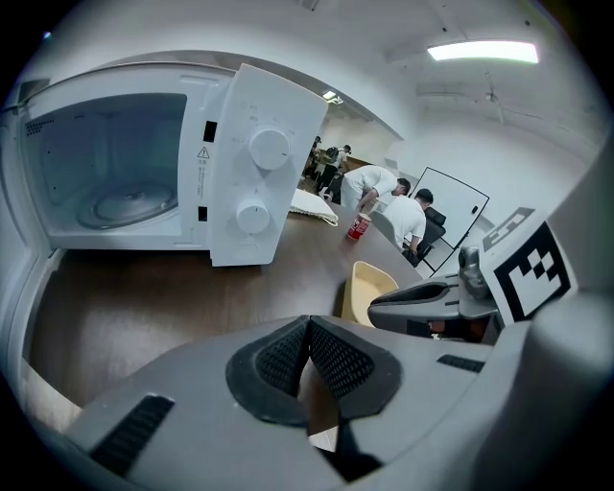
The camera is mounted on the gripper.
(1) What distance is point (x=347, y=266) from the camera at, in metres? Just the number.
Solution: 0.350
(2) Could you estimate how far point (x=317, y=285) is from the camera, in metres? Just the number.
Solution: 0.262
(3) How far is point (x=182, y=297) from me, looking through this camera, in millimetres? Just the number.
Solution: 148
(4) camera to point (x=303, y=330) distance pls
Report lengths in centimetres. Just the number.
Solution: 9.5
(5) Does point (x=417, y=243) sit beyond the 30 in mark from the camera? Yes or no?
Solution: yes
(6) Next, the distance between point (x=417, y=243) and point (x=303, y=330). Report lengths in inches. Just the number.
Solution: 62.8
